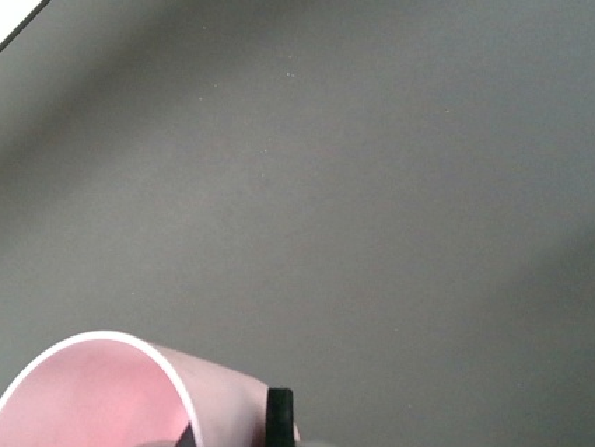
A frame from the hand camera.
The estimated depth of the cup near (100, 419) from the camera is 19.6 cm.
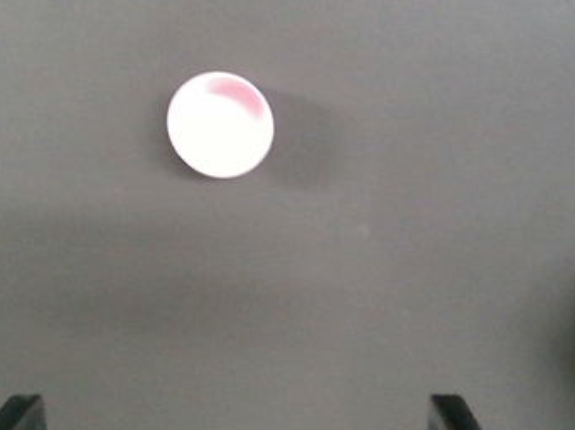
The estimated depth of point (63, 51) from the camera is 54.2 cm.
